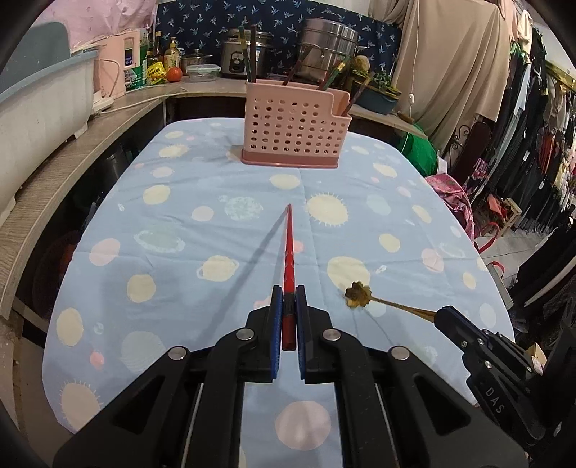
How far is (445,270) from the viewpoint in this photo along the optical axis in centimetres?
27.6

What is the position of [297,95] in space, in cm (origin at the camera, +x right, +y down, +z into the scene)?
(1.3, -21.1, 29.4)

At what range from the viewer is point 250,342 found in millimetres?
73

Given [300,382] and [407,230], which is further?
[407,230]

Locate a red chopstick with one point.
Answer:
[288,244]

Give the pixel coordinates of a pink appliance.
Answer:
[118,61]

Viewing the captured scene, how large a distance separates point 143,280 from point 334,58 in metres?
1.027

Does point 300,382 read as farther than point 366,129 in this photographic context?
No

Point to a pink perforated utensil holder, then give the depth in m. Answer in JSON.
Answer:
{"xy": [293, 124], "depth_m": 0.331}

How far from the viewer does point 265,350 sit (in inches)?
2.86

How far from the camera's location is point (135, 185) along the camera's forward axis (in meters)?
0.290

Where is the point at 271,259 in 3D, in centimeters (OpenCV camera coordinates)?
(-1.9, 2.9, 24.6)

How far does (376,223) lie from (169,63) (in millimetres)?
1167

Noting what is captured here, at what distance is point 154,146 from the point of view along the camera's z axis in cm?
38.4

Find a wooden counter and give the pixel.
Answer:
(72, 151)

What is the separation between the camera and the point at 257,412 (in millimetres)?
137

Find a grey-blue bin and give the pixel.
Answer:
[39,104]

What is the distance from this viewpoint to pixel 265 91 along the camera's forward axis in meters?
0.284

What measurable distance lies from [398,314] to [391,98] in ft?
3.034

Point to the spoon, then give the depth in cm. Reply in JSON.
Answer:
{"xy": [360, 296], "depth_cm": 22.1}

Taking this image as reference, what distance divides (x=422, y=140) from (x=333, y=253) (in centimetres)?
109.7

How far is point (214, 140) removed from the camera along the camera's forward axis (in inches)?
16.67

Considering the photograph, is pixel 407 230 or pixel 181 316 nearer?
pixel 181 316
